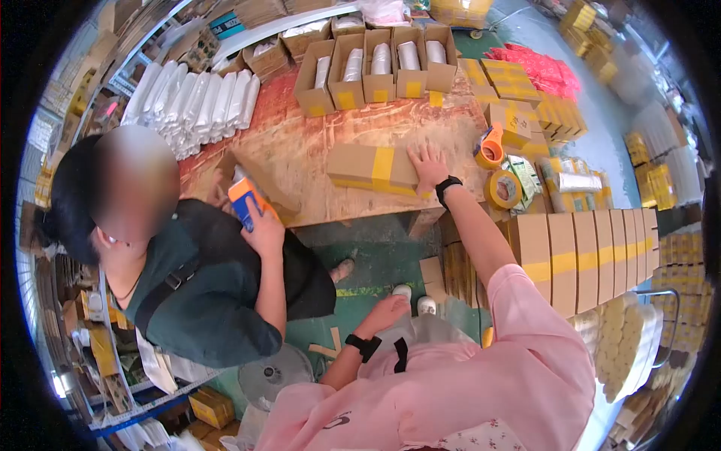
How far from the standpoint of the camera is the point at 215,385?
1.468m

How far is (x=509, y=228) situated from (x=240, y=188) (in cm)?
67.7

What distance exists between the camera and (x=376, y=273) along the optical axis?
1.449 meters

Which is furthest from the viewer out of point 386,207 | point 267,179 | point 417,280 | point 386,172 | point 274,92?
point 417,280

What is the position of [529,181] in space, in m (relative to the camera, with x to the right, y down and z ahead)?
(0.592, -0.180, 0.692)

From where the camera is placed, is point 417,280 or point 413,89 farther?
point 417,280

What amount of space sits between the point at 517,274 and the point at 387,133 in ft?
1.975

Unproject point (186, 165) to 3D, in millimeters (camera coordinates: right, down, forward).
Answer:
(-930, -330, 867)

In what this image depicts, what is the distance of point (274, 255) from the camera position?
47.0 cm

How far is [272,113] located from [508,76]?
51.56 inches

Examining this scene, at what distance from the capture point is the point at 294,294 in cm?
75.7

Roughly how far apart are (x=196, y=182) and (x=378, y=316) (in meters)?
0.978

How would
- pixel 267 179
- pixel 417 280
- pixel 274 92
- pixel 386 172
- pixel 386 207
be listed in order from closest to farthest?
pixel 386 172 → pixel 386 207 → pixel 267 179 → pixel 274 92 → pixel 417 280

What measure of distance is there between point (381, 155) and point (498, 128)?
0.418 meters

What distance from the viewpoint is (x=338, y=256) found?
1.482m

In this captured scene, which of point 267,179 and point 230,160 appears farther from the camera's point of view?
point 267,179

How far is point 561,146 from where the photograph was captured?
4.629 ft

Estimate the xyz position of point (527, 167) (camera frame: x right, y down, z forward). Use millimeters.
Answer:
(605, -241, 709)

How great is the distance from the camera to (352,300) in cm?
142.1

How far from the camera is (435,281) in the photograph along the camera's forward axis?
1.382 m

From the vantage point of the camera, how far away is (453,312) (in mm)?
1336

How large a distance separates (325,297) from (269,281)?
0.428 metres
